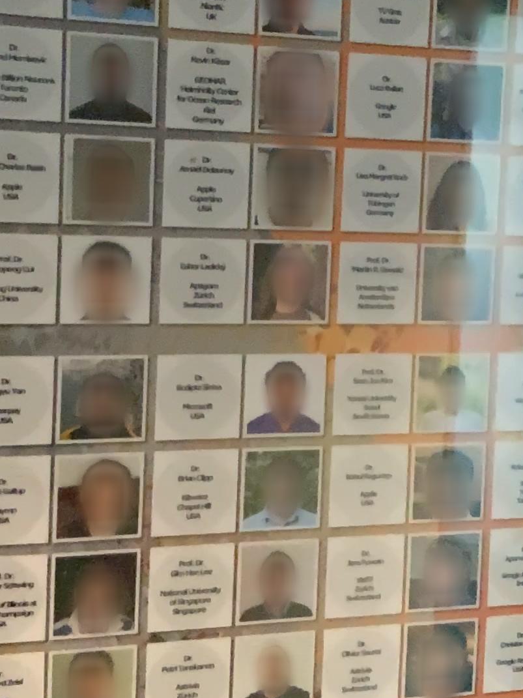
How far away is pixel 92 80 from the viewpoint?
0.81m

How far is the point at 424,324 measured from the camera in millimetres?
910

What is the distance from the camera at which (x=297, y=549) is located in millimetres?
919

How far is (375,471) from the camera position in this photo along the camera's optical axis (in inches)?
36.3

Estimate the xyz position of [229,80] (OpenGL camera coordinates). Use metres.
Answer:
(-0.03, 0.22, -0.84)

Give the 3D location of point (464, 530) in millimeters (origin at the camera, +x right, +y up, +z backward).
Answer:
(181, -160, -950)

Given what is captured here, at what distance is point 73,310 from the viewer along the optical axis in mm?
842

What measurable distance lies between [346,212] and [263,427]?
0.64ft

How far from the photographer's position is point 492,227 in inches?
35.8

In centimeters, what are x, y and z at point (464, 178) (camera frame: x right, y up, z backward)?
(18, 15, -90)

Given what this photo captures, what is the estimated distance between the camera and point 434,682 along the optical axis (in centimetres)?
97

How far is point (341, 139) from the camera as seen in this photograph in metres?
0.86

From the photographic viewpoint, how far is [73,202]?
0.83 m

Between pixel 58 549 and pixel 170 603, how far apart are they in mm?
105
